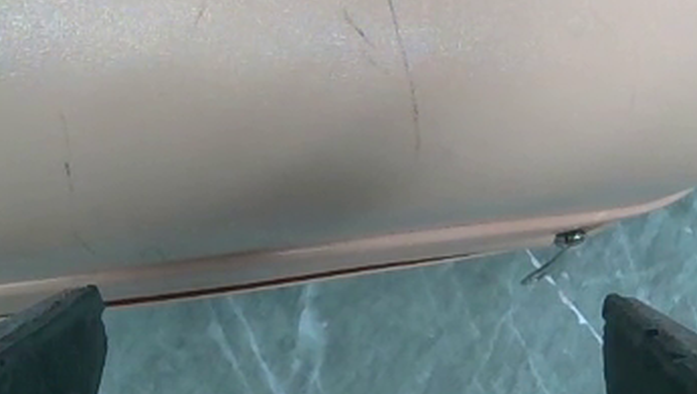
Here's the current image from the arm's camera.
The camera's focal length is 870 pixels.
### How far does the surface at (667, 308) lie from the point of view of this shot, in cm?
46.5 centimetres or so.

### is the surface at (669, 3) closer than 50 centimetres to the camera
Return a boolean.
true

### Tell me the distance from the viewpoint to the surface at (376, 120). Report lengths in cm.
Looks like 21.5 centimetres.

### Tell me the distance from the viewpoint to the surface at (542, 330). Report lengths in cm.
Somewhere near 44.6 centimetres.

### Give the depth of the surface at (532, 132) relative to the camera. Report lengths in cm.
The surface at (532, 132) sits about 22.9 centimetres away.

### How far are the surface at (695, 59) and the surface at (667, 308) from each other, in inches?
Looks like 10.4 inches.

